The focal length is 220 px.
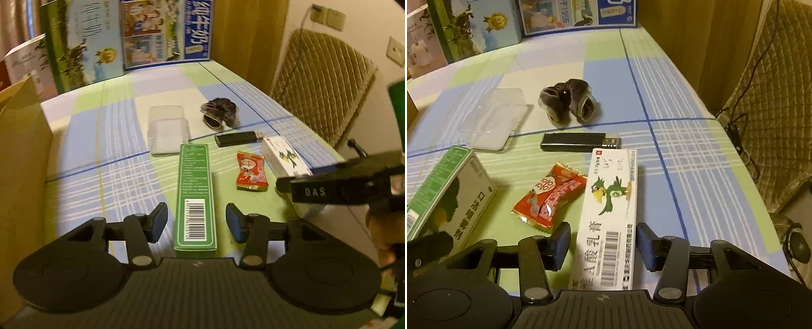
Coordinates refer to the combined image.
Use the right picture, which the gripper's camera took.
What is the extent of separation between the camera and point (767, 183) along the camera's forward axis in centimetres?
58.2

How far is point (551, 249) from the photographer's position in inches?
3.85

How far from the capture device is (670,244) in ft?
0.311

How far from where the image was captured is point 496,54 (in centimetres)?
43.7

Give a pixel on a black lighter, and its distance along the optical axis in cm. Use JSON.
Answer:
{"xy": [579, 142], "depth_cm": 23.4}

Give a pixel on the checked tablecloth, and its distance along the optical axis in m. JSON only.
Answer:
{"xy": [695, 176], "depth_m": 0.213}

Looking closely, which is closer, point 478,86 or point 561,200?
point 561,200

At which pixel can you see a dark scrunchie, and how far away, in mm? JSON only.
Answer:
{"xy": [567, 102], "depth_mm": 251}

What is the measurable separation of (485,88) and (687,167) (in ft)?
1.111

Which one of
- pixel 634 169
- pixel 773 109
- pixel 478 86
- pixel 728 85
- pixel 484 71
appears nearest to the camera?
pixel 634 169

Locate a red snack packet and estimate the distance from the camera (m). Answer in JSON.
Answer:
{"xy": [548, 197], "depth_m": 0.185}

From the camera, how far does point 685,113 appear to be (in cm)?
27.4

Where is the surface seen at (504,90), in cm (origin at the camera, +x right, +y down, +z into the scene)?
(-16.5, -11.9, 32.3)

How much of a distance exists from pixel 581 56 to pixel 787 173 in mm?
606

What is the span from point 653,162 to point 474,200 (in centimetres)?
17.2

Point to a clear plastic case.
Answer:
[493, 121]

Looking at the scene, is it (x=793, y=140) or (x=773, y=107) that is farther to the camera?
(x=773, y=107)

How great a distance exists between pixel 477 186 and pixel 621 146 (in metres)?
0.148

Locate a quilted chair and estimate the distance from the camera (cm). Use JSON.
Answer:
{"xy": [792, 99], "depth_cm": 45.9}

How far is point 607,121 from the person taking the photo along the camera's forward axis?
26.4 cm

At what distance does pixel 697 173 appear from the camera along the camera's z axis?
0.215 m

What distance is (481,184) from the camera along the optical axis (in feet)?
0.594

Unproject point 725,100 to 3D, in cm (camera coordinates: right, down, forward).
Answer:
(47.9, -26.9, 83.4)
